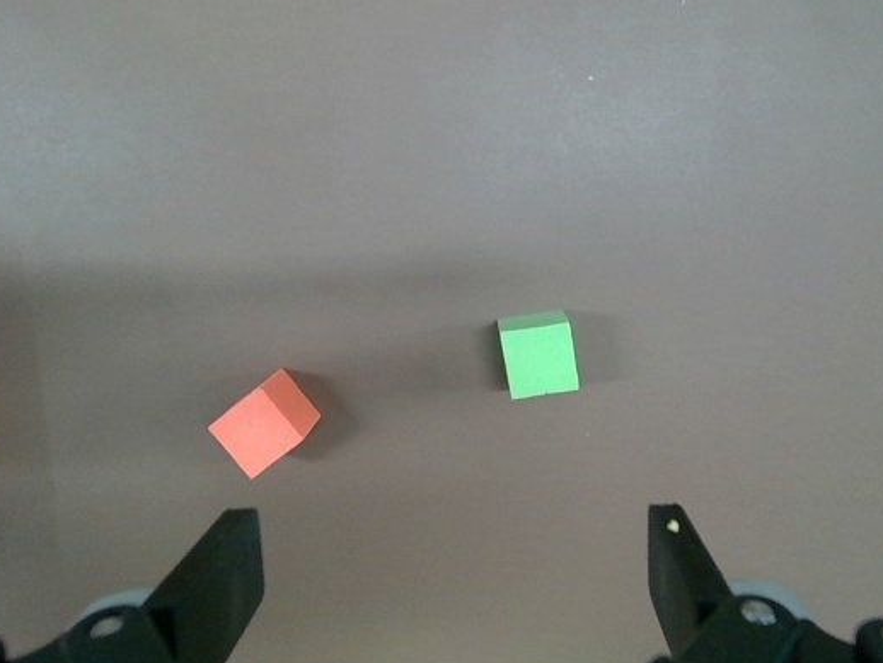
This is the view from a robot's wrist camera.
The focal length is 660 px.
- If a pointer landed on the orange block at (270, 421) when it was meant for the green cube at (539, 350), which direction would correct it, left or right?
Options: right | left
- right
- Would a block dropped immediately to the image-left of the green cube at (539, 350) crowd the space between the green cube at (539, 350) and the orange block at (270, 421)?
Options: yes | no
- yes
